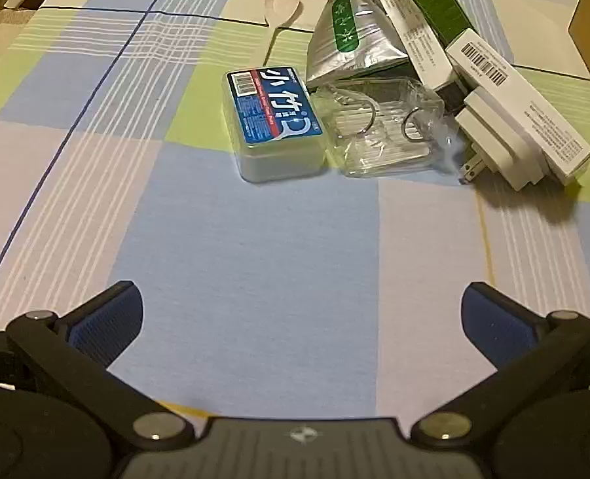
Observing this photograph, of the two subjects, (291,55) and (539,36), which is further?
(539,36)

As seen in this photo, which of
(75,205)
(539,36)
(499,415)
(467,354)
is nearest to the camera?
(499,415)

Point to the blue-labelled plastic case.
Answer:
(276, 124)

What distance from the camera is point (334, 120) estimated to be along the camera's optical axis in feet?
1.10

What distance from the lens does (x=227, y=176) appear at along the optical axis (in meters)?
0.31

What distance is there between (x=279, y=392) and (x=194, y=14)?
13.92 inches

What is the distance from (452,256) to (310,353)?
0.351ft

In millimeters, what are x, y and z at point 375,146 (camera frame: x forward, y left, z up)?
(327, -55, 63)

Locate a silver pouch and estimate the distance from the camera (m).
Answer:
[351,33], 0.362 m

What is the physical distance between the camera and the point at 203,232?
0.29 metres

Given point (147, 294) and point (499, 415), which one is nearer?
point (499, 415)

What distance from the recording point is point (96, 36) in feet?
1.29

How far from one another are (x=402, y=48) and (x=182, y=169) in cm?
18.9

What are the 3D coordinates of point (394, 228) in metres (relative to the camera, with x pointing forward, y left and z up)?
(0.298, -0.061, 0.006)

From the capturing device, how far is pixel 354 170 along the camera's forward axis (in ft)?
1.05

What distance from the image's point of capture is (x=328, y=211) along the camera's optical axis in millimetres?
301

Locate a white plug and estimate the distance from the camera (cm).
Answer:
(499, 150), 28.3 cm

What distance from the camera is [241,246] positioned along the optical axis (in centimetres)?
28.3

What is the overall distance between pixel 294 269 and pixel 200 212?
0.07 meters

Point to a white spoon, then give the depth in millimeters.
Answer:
(279, 3), 430 millimeters

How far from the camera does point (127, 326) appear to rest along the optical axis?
128 mm

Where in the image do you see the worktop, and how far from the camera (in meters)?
(247, 275), 0.272 meters

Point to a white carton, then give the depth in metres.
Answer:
[518, 101], 0.280 metres
